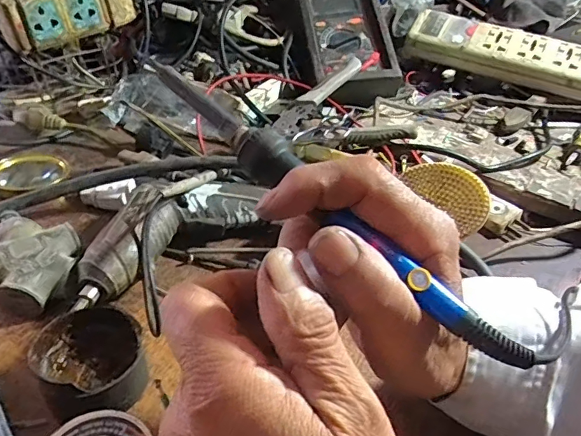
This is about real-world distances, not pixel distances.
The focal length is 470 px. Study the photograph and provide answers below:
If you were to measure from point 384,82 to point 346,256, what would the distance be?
481 millimetres

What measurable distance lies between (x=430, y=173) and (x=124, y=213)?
281 mm

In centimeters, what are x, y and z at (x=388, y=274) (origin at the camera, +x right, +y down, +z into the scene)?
(3.7, 2.1, 17.4)

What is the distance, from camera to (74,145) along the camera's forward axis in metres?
0.52

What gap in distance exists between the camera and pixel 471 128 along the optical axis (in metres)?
0.58

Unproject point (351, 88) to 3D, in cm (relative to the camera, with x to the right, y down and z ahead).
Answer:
(8.0, -16.7, 60.8)

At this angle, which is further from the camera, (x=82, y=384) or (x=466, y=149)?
(x=466, y=149)

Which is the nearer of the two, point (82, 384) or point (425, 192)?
point (82, 384)

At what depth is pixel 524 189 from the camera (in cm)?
48.3

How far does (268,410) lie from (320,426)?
0.02 m

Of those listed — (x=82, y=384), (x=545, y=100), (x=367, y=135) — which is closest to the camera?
(x=82, y=384)

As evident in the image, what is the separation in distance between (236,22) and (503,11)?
48.0cm

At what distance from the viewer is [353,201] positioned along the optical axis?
0.18m

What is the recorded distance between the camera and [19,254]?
34.0 centimetres

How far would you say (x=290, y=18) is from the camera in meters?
0.71

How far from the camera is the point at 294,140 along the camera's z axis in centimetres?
49.4

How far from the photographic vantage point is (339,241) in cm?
16.7

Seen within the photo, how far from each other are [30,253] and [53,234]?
0.076 feet

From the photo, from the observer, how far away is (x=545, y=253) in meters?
0.45

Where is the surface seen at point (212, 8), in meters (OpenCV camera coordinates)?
(-0.100, -0.271, 0.627)

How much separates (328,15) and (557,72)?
316 millimetres

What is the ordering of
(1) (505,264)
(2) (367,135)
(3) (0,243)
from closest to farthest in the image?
(3) (0,243) → (1) (505,264) → (2) (367,135)
